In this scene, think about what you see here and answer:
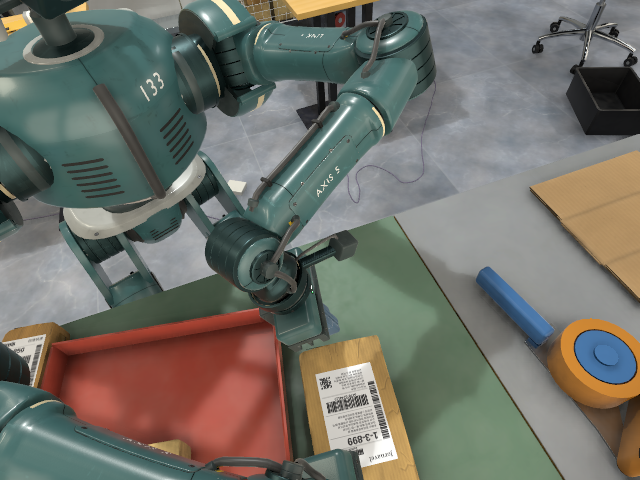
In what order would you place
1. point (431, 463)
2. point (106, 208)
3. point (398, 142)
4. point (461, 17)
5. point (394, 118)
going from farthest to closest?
point (461, 17) > point (398, 142) > point (106, 208) > point (431, 463) > point (394, 118)

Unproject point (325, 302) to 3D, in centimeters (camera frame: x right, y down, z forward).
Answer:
(0.9, 10.3, 67.0)

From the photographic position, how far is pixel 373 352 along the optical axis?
0.563 meters

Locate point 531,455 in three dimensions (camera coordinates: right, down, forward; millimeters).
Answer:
(270, 275, 520)

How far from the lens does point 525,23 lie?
2.729 metres

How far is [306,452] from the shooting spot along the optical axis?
538mm

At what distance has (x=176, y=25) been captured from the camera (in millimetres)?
2919

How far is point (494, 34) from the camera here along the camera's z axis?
2667 millimetres

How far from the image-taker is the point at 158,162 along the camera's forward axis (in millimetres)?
587

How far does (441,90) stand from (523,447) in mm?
2165

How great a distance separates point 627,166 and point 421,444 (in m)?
0.675

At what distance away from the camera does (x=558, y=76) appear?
234.1 cm

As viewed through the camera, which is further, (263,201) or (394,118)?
(394,118)

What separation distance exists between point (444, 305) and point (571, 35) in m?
2.540

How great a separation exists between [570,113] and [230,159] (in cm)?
178.8

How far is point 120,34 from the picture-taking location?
0.541 meters

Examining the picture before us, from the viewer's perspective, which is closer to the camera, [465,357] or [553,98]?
[465,357]

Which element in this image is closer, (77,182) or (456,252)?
(77,182)

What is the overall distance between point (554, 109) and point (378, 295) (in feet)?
6.690

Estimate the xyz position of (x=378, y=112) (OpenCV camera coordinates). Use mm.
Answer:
(62, -134, 429)

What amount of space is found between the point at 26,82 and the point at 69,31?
0.085 meters

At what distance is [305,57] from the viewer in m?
0.545

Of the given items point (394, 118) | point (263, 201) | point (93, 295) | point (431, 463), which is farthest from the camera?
point (93, 295)
